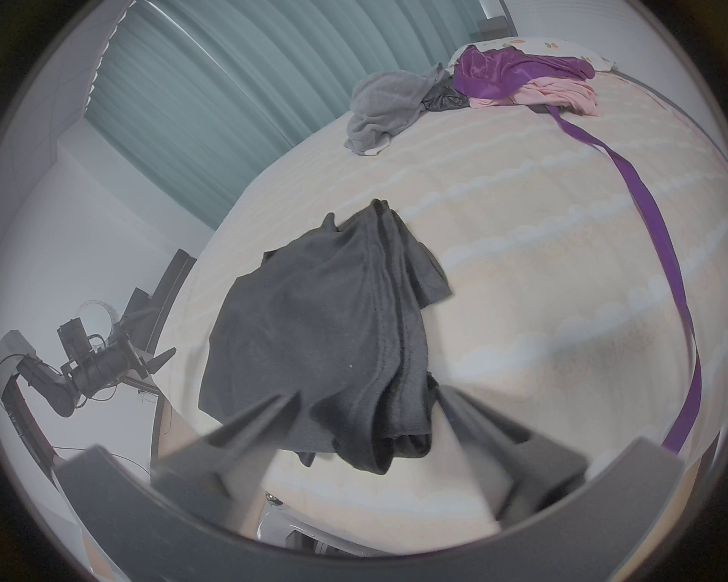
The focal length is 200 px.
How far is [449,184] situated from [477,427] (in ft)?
0.664

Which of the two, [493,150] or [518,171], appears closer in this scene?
[518,171]

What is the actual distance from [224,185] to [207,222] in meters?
0.723

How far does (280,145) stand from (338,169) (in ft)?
4.739

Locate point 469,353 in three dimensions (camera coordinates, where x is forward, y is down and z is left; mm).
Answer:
(102, 35, -61)

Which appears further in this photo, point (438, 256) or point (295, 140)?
point (295, 140)

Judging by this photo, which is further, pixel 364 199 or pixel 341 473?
pixel 364 199

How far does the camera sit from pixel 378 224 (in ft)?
0.571

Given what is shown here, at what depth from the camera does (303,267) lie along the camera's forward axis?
19.6cm

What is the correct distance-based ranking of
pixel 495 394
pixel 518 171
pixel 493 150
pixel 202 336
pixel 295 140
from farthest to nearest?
pixel 295 140 > pixel 202 336 > pixel 493 150 > pixel 518 171 > pixel 495 394

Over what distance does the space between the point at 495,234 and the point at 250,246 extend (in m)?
0.438

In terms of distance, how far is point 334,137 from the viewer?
56.5 centimetres

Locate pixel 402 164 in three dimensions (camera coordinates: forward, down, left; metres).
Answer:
(0.238, -0.174, -0.054)

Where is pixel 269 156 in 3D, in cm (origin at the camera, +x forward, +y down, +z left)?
(133.8, -112.8, 77.9)

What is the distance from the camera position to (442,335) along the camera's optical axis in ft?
0.378

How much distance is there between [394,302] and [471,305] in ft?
0.164

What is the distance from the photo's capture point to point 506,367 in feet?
0.288

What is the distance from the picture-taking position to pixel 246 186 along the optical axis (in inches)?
62.38

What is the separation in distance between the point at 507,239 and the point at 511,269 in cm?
2.6

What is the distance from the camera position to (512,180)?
0.138 m

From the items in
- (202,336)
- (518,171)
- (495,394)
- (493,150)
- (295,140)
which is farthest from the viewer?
(295,140)

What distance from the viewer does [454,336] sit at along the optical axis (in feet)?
0.364

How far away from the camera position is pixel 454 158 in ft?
0.628
